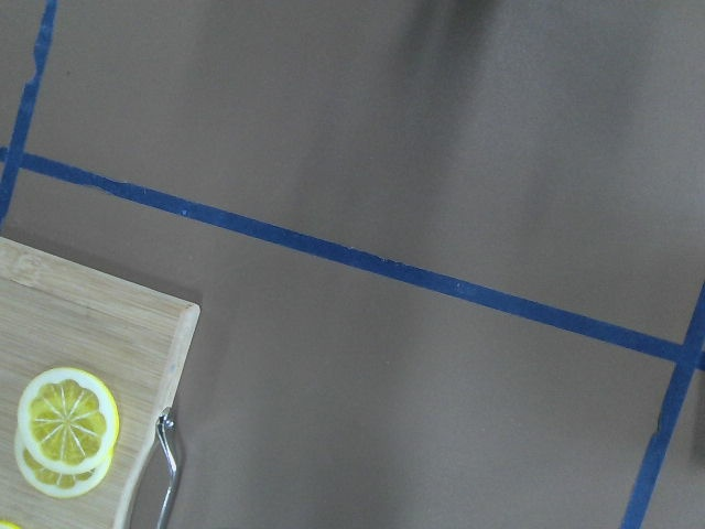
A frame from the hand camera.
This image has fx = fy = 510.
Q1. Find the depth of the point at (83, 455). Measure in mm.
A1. about 282 mm

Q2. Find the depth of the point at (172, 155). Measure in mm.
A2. about 297 mm

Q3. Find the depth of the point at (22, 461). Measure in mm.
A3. about 288 mm

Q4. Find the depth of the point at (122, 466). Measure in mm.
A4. about 287 mm

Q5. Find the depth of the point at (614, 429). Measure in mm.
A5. about 275 mm

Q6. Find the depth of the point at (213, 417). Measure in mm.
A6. about 298 mm

